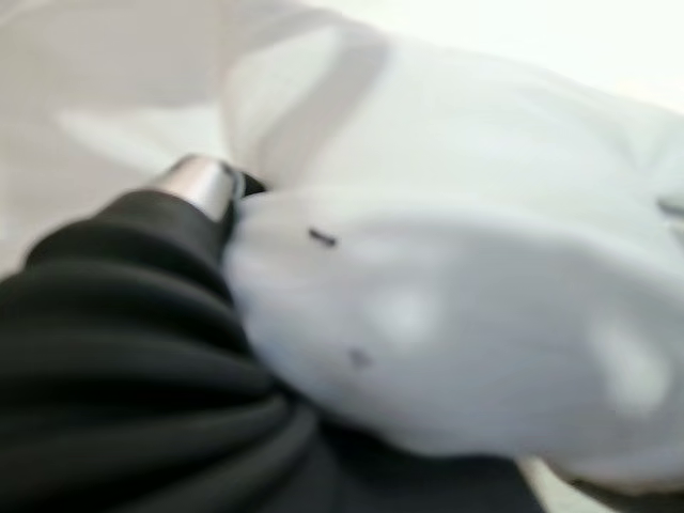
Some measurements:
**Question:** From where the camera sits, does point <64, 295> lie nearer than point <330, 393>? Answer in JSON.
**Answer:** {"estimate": true}

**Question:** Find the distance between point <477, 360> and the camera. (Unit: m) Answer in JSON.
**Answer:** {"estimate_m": 0.079}

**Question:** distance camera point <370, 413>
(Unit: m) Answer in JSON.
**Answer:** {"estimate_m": 0.076}

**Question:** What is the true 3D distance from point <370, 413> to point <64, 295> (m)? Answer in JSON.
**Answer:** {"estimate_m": 0.064}

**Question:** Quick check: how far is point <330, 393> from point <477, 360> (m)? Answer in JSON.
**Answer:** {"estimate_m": 0.035}

